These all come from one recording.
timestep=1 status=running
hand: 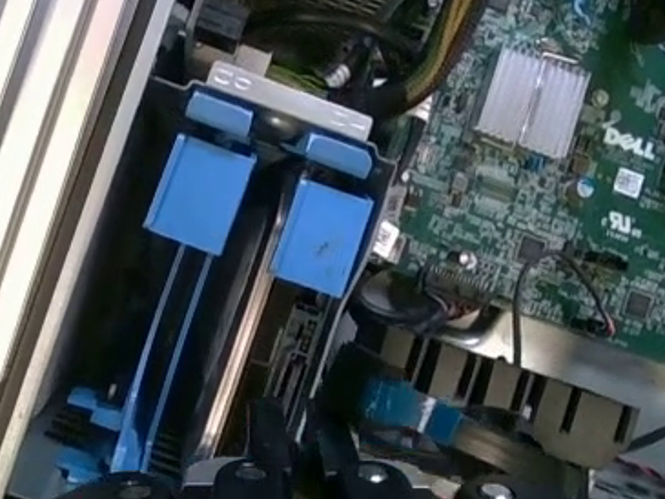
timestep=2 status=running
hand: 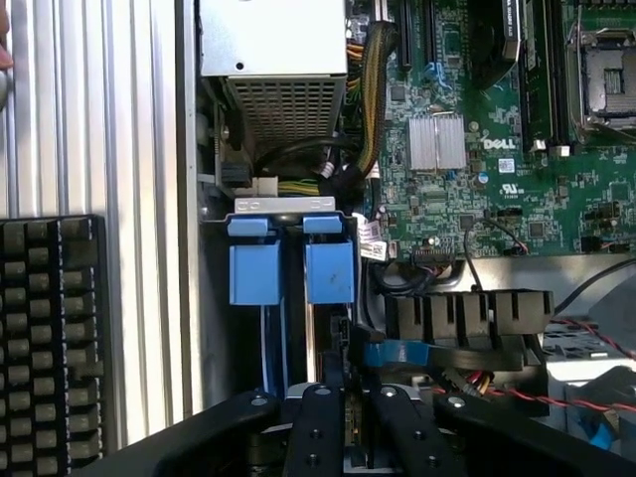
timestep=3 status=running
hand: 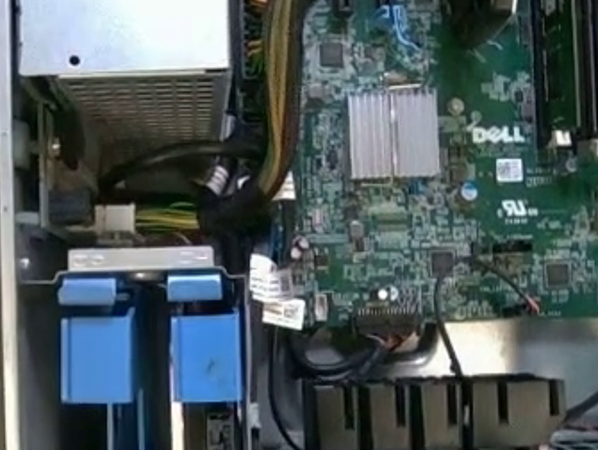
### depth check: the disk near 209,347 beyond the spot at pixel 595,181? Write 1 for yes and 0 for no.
0

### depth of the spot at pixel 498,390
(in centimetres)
29.1 centimetres

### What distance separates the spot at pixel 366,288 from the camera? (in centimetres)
36.2 centimetres

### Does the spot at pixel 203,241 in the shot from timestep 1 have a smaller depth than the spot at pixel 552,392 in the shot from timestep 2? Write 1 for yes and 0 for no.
1

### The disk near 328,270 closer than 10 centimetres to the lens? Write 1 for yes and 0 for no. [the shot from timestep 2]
0

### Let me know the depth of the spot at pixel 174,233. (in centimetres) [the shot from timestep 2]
33.2 centimetres

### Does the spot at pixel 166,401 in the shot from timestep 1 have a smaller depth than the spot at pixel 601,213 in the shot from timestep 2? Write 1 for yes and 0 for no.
1

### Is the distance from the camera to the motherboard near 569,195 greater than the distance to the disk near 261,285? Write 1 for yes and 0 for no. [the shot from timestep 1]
1

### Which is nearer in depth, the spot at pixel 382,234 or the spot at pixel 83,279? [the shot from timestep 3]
the spot at pixel 83,279

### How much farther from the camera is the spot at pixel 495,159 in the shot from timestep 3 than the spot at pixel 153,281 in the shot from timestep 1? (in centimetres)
16.1 centimetres

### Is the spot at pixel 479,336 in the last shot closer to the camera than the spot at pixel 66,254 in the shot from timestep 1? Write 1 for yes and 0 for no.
0

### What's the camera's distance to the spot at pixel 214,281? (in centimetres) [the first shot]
21.6 centimetres

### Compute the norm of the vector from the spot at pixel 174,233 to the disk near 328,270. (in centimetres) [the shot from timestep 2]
20.4 centimetres

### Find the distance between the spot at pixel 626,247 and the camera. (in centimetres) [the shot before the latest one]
32.1 centimetres

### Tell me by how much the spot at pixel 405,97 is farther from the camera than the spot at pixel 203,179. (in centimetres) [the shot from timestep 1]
7.9 centimetres

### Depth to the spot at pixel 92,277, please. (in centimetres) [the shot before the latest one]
30.3 centimetres

